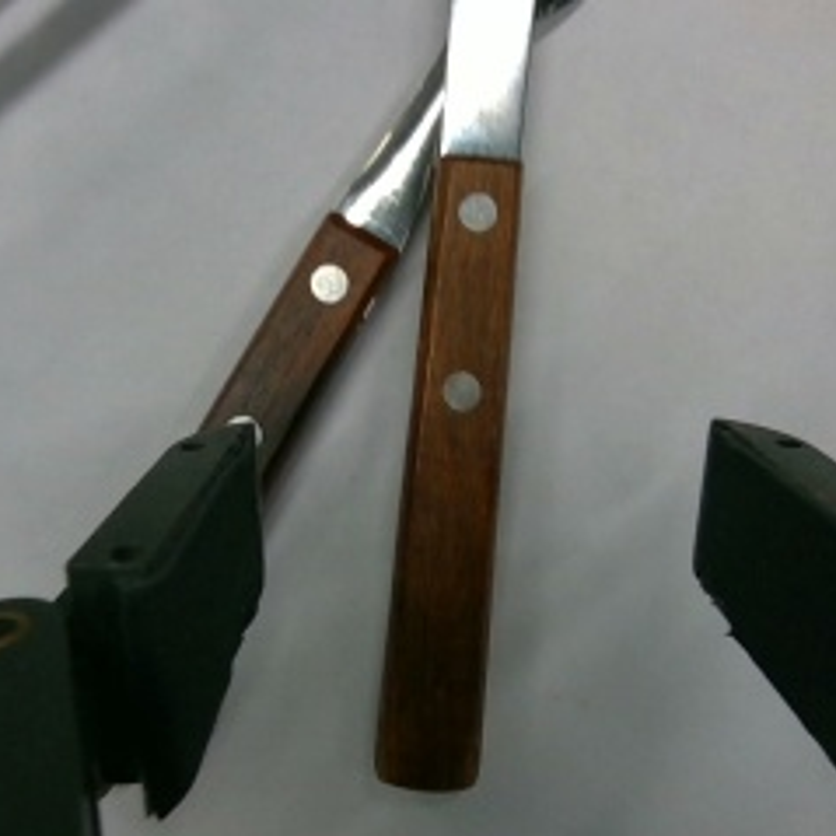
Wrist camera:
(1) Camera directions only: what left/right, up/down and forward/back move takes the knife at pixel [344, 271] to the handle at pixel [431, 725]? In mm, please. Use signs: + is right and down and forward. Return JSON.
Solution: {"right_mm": 13, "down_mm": 70, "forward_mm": -2}
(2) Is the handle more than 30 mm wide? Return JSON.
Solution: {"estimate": false}
